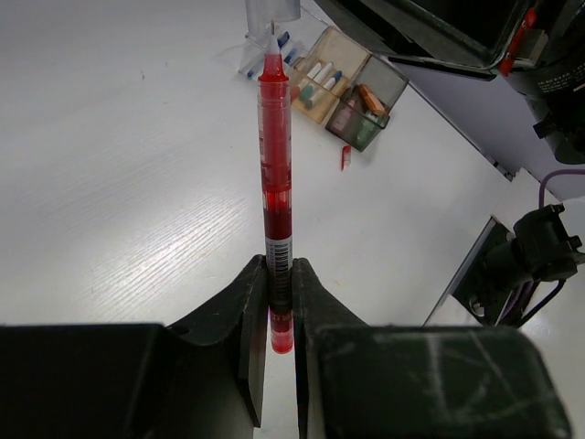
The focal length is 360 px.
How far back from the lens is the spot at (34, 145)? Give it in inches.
approximately 15 in

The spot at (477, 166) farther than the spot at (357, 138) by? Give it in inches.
approximately 5 in

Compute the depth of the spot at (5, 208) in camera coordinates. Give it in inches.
approximately 14 in

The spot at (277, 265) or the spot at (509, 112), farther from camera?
the spot at (509, 112)

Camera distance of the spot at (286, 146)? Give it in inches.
approximately 4 in

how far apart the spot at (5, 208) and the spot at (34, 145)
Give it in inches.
approximately 3 in

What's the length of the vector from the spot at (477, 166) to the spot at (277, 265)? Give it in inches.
approximately 26 in

